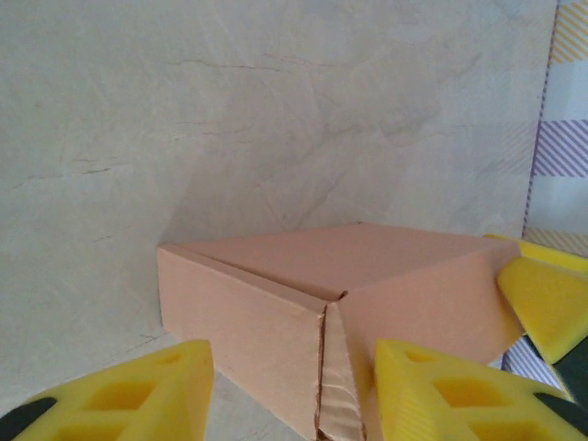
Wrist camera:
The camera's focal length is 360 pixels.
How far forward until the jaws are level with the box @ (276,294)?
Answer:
About 0.015 meters, forward only.
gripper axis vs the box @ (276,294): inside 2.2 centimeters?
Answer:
yep
